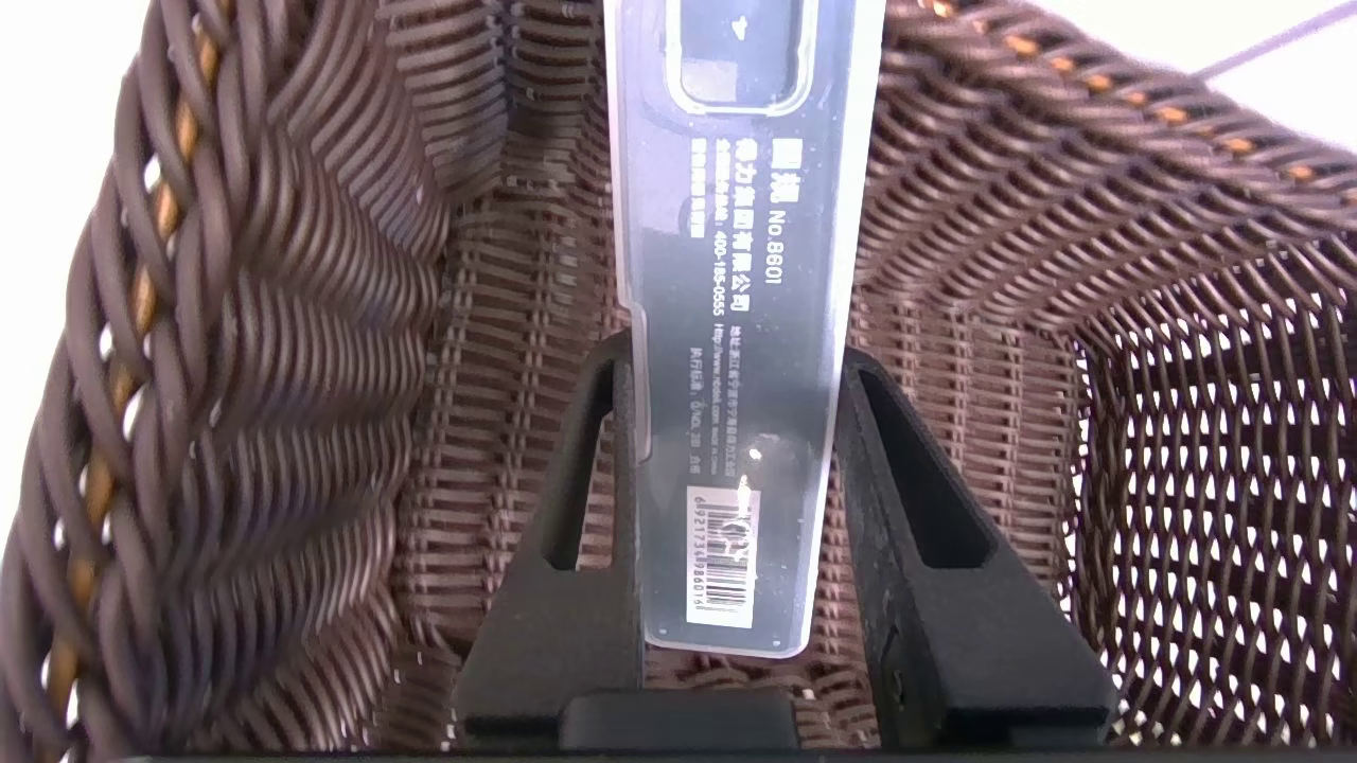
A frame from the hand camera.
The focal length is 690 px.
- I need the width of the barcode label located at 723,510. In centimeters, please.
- 1.8 cm.
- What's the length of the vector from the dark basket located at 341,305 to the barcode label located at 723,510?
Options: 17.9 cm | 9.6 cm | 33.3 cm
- 9.6 cm
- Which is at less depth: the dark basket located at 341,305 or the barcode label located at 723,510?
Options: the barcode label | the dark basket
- the dark basket
